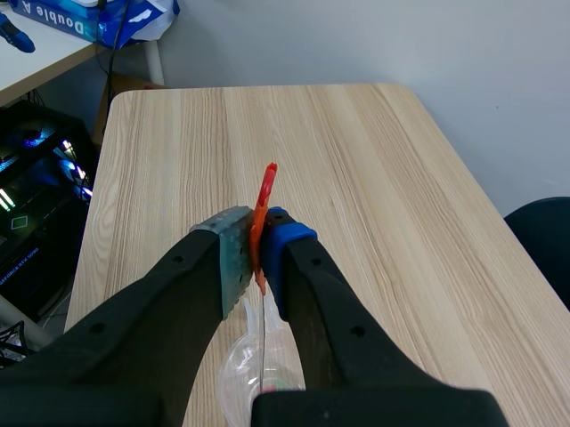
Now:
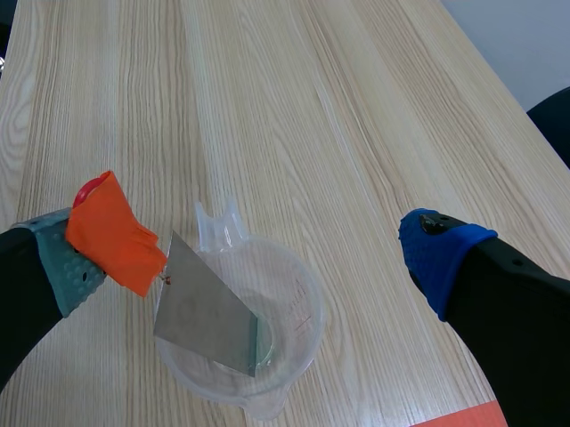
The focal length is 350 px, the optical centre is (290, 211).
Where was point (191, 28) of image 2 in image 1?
[235, 144]
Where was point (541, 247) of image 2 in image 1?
[513, 337]
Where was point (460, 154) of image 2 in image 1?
[446, 254]
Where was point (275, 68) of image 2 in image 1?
[300, 179]
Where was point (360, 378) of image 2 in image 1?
out of view
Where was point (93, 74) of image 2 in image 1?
[160, 181]
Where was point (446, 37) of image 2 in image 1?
[438, 152]
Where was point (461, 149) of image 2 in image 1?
[448, 250]
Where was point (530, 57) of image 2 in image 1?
[514, 161]
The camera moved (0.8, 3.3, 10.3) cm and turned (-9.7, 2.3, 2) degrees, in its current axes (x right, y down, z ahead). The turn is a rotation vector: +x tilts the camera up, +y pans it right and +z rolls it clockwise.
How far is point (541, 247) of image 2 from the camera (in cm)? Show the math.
Same point in image 1: (513, 337)
Lens distortion: small
With the camera's turn undone = (513, 337) rotated by (9.7, -2.3, -2) degrees = (488, 264)
Shift in x = 488 - 541 = -53 px
Pixels from centre = 488 - 290 = 198 px
Depth = (focal length * move right - pixels from centre * move ahead) / shift = (350 * 0.8 - 198 * 10.3) / (-53) = (280 - 2039.4) / (-53) = -1759.4 / (-53) = 33.2 cm
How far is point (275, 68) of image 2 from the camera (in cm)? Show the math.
Same point in image 1: (300, 179)
Lens distortion: small
With the camera's turn undone = (300, 179) rotated by (9.7, -2.3, -2) degrees = (284, 118)
Shift in y = 118 - 68 = 50 px
Pixels from centre = 118 - 211 = -93 px
Depth = (focal length * move down - pixels from centre * move ahead) / shift = (350 * 3.3 - (-93) * 10.3) / 50 = (1155 - (-957.9)) / 50 = 2112.9 / 50 = 42.3 cm
